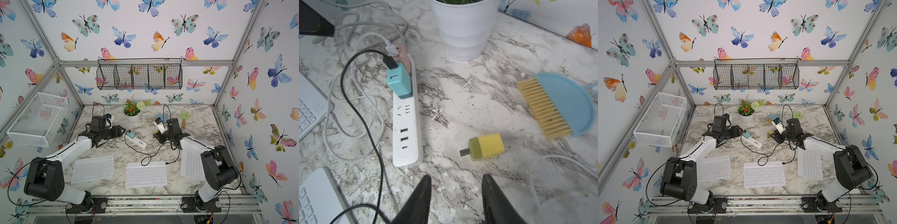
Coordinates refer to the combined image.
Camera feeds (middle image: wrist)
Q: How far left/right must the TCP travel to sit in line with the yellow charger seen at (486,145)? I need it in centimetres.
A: 4.4 right
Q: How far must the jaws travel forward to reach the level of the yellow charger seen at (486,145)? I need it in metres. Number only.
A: 0.071
